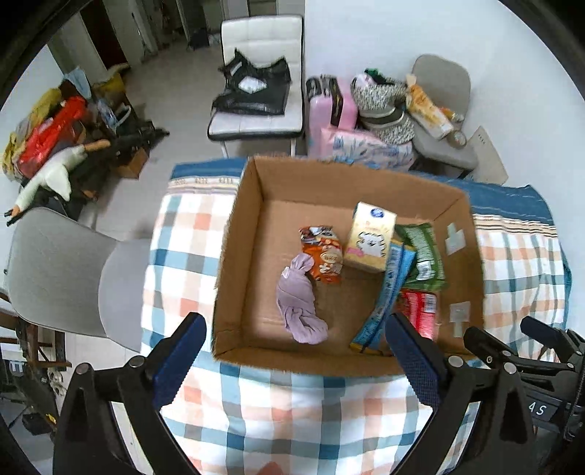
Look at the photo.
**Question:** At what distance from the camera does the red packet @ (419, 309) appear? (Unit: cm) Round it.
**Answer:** 27 cm

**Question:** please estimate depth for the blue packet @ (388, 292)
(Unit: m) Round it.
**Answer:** 0.28 m

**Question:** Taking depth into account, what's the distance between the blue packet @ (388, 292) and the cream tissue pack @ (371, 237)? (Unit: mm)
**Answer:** 79 mm

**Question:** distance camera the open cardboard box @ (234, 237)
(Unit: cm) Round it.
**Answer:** 26 cm

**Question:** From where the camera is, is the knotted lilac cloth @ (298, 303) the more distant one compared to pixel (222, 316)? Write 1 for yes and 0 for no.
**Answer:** 1

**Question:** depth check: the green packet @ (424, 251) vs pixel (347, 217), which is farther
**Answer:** pixel (347, 217)

